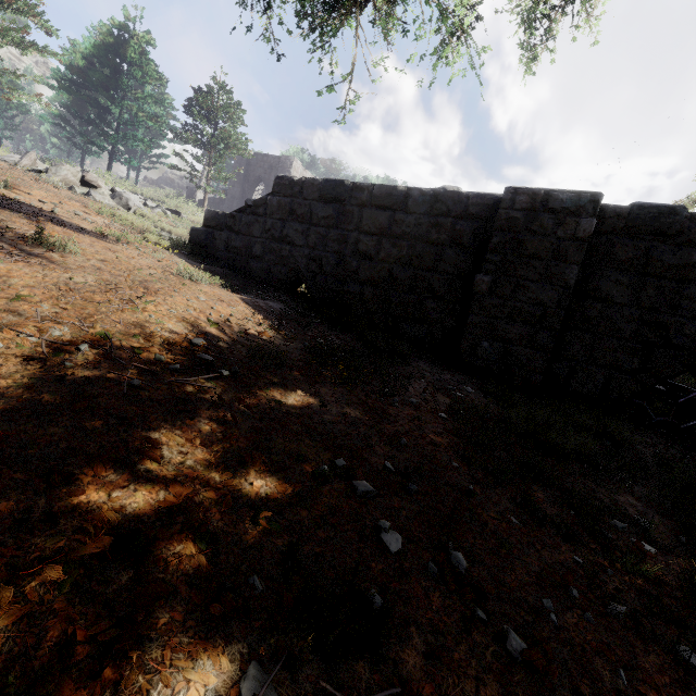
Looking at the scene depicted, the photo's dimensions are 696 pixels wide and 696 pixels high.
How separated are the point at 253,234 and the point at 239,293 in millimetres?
2245

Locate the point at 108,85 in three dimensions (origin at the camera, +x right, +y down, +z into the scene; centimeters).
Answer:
(-1592, -1744, 2311)

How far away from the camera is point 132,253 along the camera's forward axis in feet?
16.6

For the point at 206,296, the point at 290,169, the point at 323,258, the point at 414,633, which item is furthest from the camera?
the point at 290,169

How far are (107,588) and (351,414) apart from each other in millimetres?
2079

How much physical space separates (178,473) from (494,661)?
1537 mm

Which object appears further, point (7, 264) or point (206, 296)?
point (206, 296)

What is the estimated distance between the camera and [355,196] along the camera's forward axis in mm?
6773

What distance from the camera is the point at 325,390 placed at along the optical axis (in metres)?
3.33

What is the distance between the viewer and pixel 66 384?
186 centimetres

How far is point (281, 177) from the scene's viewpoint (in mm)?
7430

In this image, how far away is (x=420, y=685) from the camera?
1188 mm

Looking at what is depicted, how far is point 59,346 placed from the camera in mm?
2176

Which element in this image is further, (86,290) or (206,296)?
(206,296)

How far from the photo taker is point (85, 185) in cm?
1072

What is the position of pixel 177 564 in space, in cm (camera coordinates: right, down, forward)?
(-60, 76, 122)

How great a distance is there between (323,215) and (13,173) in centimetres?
680

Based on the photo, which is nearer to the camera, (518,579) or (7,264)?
(518,579)

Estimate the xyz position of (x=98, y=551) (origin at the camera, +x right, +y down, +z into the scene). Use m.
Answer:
(-0.82, 0.67, 1.14)

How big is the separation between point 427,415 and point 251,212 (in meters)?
6.43

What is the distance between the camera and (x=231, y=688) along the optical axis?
3.29 ft

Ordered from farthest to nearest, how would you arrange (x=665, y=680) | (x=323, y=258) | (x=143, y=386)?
(x=323, y=258) > (x=143, y=386) > (x=665, y=680)

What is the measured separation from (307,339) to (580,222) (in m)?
4.21
